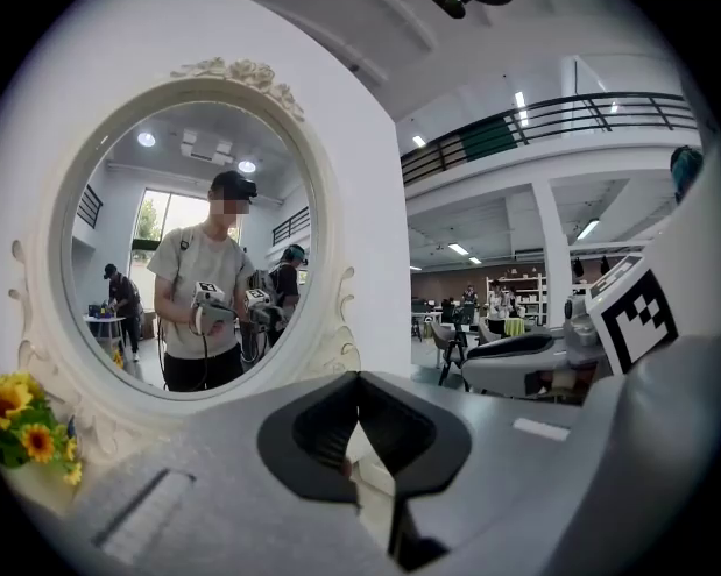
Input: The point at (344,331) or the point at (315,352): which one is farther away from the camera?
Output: The point at (344,331) is farther.
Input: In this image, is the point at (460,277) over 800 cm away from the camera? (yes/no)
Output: no
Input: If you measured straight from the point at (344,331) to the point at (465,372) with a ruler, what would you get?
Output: They're about 26.2 cm apart.
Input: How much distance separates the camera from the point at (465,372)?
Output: Approximately 15.0 cm.
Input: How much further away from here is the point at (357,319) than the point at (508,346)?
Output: 26.5 cm, approximately.
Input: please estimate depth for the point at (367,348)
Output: It's about 44.2 cm away.
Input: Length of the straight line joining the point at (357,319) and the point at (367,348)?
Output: About 9.2 cm.
